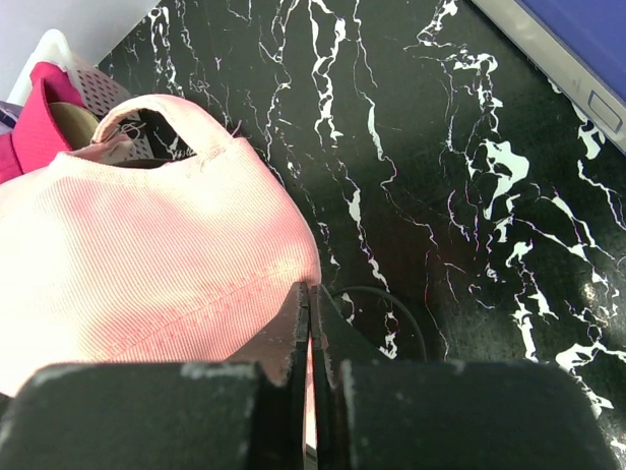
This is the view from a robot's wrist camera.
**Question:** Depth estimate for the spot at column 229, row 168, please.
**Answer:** roughly 0.152 meters

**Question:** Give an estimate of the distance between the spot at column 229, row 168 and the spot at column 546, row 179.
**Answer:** roughly 0.226 meters

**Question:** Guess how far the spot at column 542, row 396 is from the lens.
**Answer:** roughly 0.032 meters

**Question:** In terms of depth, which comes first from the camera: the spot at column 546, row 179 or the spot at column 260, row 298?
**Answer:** the spot at column 260, row 298

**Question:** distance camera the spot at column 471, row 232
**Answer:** roughly 0.299 meters

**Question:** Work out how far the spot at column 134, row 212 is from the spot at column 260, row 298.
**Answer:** roughly 0.055 meters

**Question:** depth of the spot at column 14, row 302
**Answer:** roughly 0.133 meters

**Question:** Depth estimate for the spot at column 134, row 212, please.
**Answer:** roughly 0.143 meters

